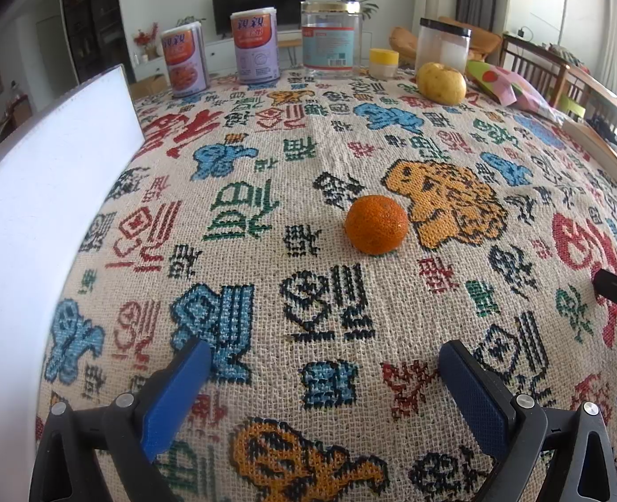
Is the camera more than 9 centimeters away from point (391,288)? Write 1 for yes and 0 for no.

1

How far does point (444,431) lie from the point of view of this shot? (in centimetres)

8.3 centimeters from the camera.

I need to know: is point (478,209) nearer the camera than point (331,129) is? Write 1 for yes and 0 for no.

1

What distance is point (366,226) from the camera at? (in centimetres)

13.0 centimeters from the camera.

Camera distance of point (371,388)? (in centimetres)

Approximately 9.8 centimeters.

